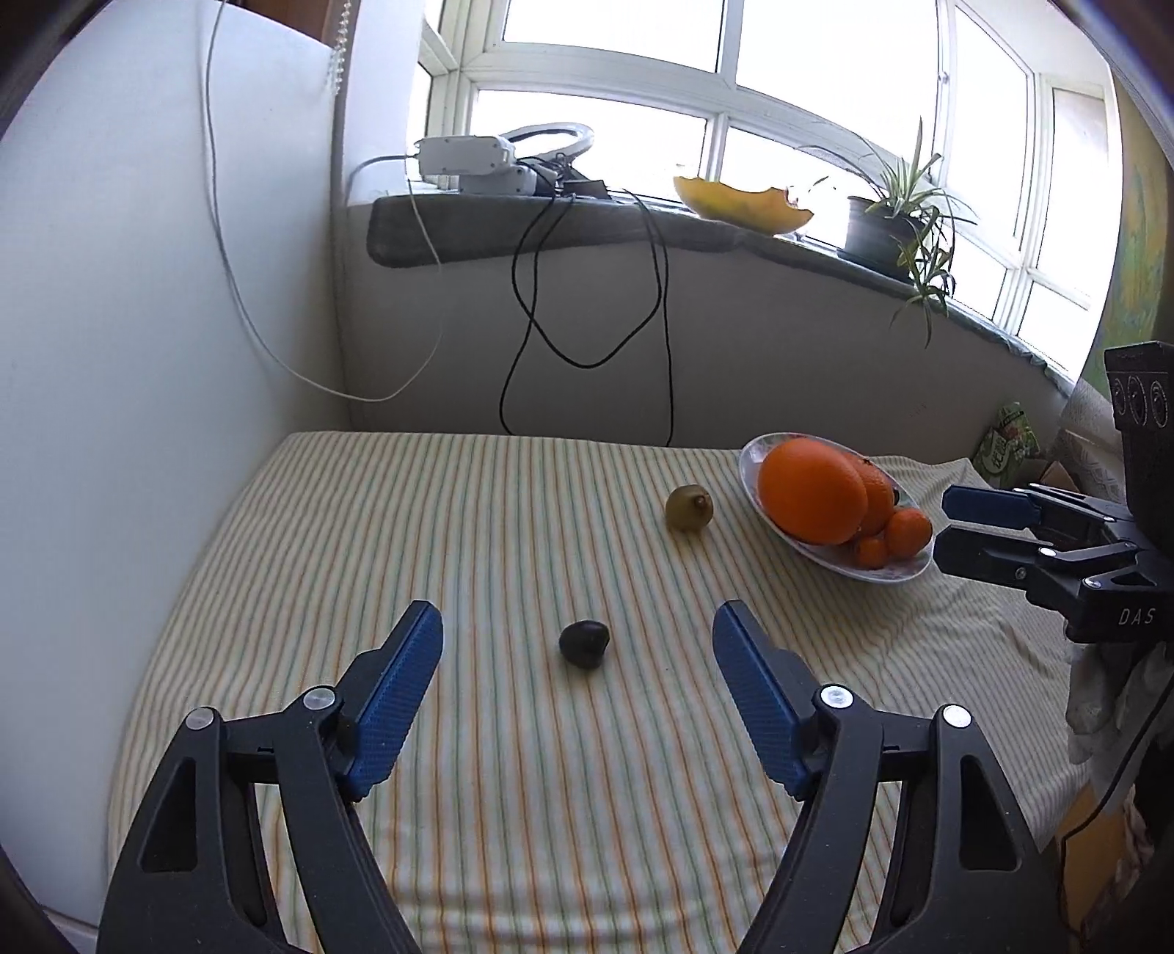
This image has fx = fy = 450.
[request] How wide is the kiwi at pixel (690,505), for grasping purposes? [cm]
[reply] Approx. 3.3 centimetres.
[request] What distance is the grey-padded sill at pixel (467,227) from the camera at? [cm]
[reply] Approx. 41.4 centimetres.
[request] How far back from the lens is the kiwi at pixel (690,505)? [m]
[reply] Approx. 0.290 metres.
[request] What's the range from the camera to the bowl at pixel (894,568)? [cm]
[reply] Approx. 26.1 centimetres.
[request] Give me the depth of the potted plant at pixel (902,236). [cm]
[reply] Approx. 42.3 centimetres.
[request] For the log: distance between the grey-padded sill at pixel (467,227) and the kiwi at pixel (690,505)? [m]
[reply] Approx. 0.369 metres.
